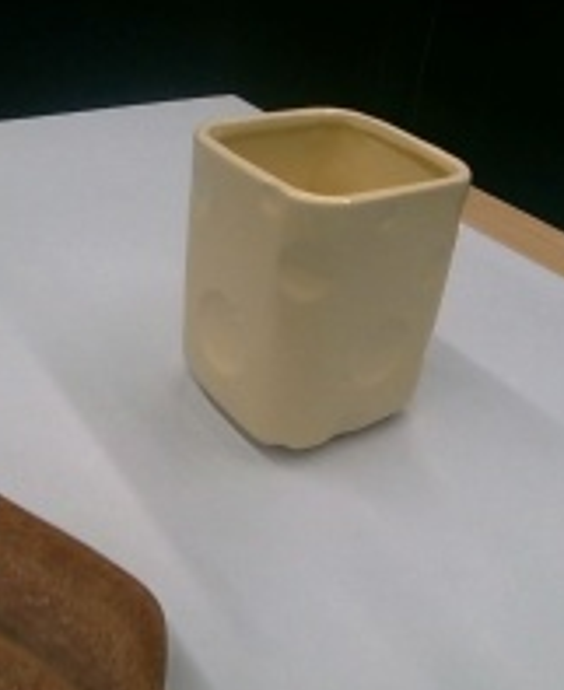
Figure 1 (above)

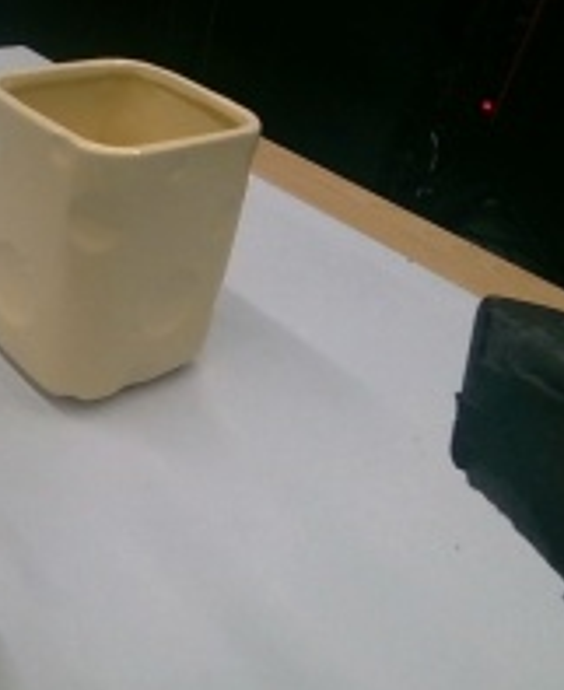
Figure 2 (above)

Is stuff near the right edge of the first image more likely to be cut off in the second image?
no
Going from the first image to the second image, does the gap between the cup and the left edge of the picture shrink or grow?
shrink
